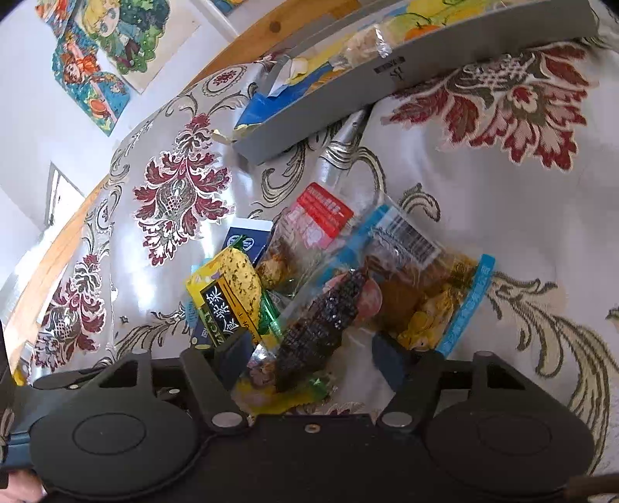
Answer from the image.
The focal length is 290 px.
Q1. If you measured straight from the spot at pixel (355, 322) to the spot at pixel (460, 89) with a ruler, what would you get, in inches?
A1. 6.2 inches.

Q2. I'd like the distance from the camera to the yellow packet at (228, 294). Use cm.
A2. 17.0 centimeters.

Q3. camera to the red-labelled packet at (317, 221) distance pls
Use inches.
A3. 7.0 inches.

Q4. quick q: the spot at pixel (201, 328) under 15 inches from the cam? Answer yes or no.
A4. Yes.

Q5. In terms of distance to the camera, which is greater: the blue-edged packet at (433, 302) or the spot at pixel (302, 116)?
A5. The spot at pixel (302, 116).

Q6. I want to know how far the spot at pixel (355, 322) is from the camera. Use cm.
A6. 14.4 centimeters.

